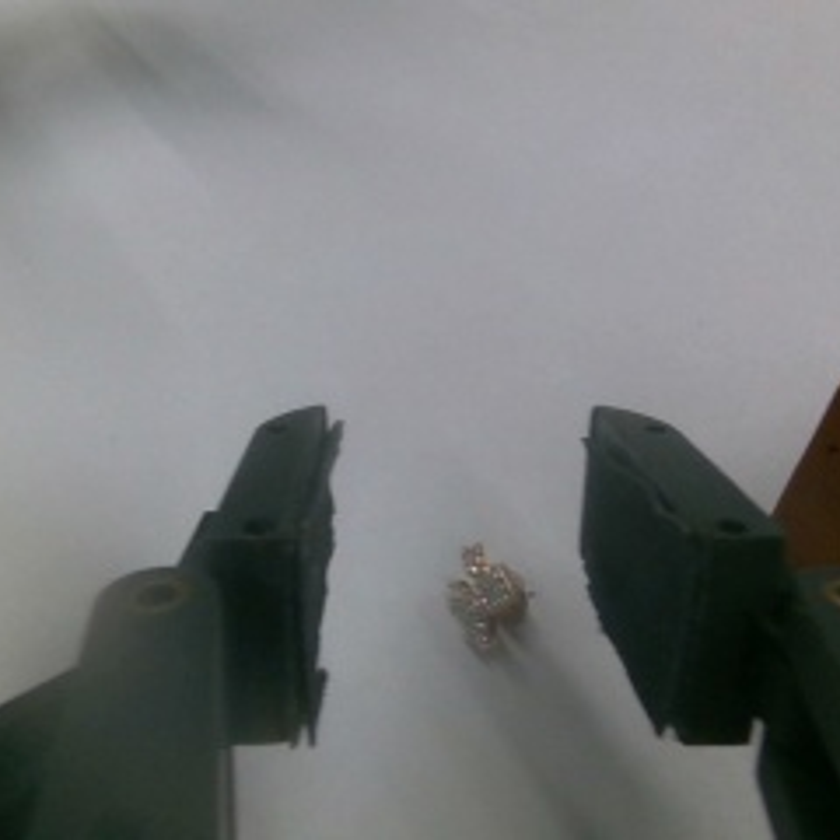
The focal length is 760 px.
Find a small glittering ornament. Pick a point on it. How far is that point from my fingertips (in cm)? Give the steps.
Where the fingertips would meet: at (451, 463), depth ~ 11.2 cm
Small glittering ornament: at (484, 596), depth ~ 13.6 cm
Ahead = object depth - fingertip depth = 13.6 - 11.2 = 2.4 cm
Right of the fingertips ~ 0.8 cm
Down from the fingertips ~ 2.5 cm
Distance = sqrt(ahead**2 + right**2 + down**2) = sqrt(2.4**2 + 0.8**2 + 2.5**2) = 3.6 cm
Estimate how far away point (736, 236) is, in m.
0.20
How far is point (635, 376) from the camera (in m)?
0.17
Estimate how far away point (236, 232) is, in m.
0.22
